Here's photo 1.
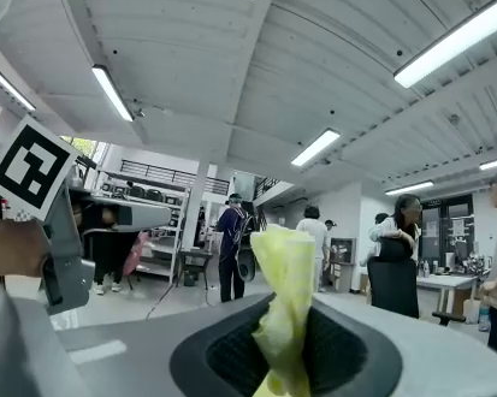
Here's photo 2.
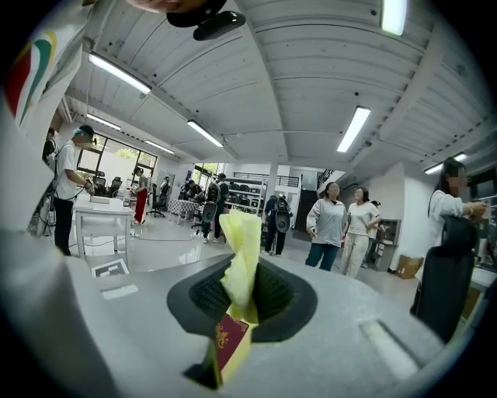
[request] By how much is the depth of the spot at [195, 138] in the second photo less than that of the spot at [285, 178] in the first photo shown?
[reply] 1.26 m
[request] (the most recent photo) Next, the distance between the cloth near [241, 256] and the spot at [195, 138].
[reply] ~3.85 m
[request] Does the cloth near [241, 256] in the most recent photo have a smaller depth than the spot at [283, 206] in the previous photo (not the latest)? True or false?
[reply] true
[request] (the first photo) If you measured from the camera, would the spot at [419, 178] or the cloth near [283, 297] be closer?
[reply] the cloth near [283, 297]
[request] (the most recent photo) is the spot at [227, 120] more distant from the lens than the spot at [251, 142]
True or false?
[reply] false
